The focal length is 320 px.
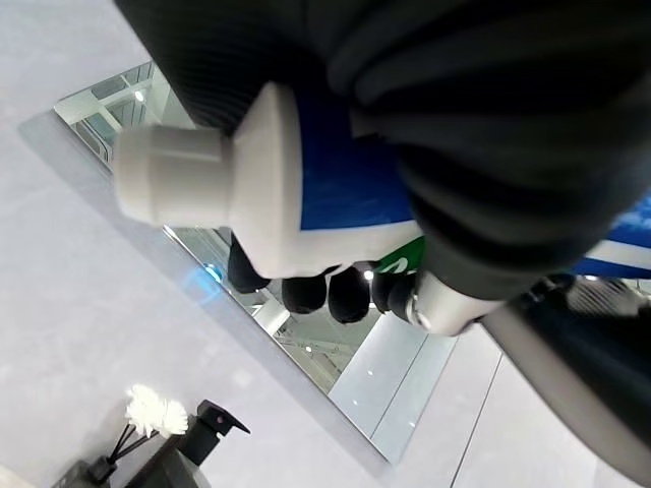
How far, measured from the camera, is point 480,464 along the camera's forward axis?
727mm

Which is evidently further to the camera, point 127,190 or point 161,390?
point 161,390

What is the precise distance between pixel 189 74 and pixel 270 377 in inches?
18.33

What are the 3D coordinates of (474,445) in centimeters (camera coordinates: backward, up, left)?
(-72.9, -41.5, -32.9)

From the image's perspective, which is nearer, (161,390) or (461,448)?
(161,390)

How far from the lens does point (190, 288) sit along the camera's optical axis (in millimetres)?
423

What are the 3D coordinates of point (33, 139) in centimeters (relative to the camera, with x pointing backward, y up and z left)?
(-34.0, 13.7, 32.4)

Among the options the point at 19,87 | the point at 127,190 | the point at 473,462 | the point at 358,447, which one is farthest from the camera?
the point at 473,462

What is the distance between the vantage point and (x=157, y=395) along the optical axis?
384 mm

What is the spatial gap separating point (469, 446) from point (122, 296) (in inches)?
29.99

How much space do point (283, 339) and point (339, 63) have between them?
47.2cm

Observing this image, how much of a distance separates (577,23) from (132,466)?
1.523 feet

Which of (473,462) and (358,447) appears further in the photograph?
(473,462)

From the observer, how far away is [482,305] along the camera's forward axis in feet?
0.27

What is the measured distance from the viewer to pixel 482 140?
0.05m

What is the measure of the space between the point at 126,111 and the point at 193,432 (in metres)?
0.40

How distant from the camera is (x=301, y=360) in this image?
0.51m

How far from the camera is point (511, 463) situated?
2.560 feet

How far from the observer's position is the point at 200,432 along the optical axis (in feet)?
1.16

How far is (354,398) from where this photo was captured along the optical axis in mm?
570

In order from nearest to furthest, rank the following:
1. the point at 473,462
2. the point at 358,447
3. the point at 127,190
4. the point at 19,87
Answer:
the point at 127,190 → the point at 19,87 → the point at 358,447 → the point at 473,462

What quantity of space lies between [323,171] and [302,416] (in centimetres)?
51.1

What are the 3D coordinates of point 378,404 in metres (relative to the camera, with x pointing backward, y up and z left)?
(-0.603, -0.265, -0.090)
